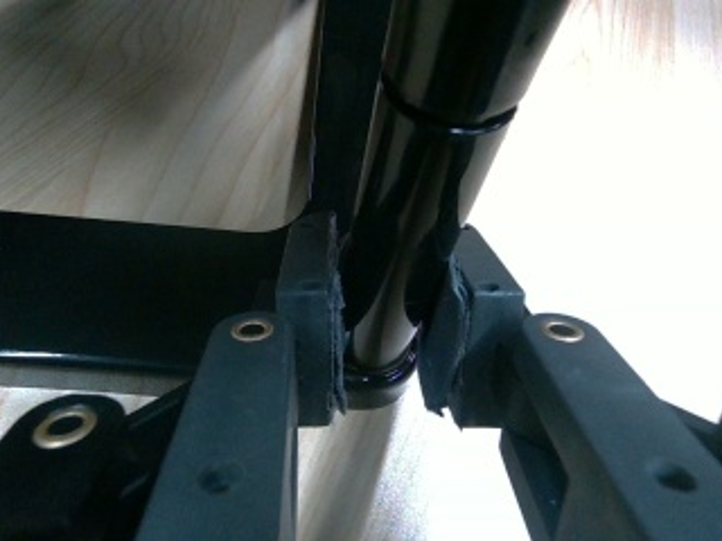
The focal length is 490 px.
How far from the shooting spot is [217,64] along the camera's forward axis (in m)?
0.17

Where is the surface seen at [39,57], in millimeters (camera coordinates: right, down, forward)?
(-111, -73, 164)

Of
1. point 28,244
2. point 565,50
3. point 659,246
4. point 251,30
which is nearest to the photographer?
point 28,244

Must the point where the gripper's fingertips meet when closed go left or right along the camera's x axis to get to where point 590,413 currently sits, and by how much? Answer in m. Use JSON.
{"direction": "right", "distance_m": 0.020}

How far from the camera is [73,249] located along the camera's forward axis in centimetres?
11.0

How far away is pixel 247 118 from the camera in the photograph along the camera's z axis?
16.2 cm

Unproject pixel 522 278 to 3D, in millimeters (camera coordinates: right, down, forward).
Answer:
(45, 2, 140)

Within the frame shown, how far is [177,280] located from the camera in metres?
0.11

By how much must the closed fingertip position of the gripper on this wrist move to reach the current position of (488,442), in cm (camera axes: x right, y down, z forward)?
(2.2, 3.7, 0.1)

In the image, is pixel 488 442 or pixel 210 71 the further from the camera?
pixel 210 71

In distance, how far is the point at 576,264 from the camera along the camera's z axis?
145 mm

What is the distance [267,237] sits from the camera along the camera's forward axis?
0.12 m

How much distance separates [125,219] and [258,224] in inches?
1.42

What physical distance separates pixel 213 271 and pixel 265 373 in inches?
2.08

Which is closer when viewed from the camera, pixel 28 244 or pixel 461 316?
pixel 461 316

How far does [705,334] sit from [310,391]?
4.65 inches

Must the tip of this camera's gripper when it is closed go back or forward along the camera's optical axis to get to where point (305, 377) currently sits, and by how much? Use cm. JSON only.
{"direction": "back", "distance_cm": 3.0}

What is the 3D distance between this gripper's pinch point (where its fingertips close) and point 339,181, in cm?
4.1

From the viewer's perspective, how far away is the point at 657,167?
0.17 m

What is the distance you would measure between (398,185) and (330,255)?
23mm

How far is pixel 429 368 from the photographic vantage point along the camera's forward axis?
0.09m

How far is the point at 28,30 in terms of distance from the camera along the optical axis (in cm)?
17.1

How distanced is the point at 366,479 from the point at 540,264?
0.08 meters

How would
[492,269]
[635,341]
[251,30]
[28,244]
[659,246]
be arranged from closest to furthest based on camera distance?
[492,269]
[28,244]
[635,341]
[659,246]
[251,30]

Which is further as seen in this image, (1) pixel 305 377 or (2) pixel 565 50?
(2) pixel 565 50

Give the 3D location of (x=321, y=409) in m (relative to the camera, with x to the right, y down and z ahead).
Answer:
(-0.007, 0.024, 0.084)

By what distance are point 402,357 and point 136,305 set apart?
0.06 meters
